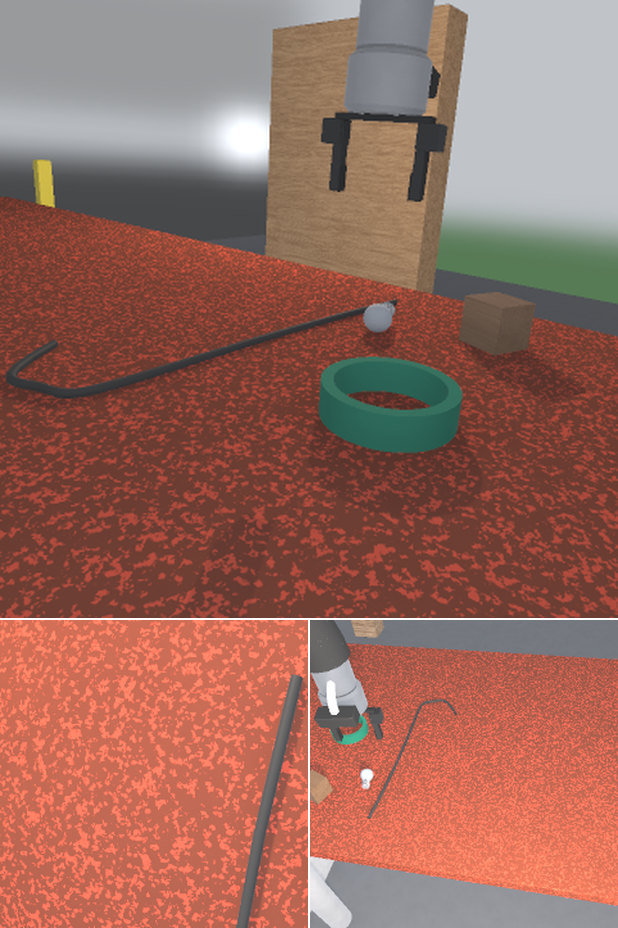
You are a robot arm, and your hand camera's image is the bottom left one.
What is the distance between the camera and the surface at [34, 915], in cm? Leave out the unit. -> 27.9
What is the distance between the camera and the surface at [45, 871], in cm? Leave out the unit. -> 27.2
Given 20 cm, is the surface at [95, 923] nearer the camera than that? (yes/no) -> No.
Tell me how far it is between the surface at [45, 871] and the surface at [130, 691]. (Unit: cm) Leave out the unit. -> 12.8
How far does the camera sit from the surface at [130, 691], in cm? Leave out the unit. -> 24.6
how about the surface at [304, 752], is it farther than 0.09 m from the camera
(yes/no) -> Yes.
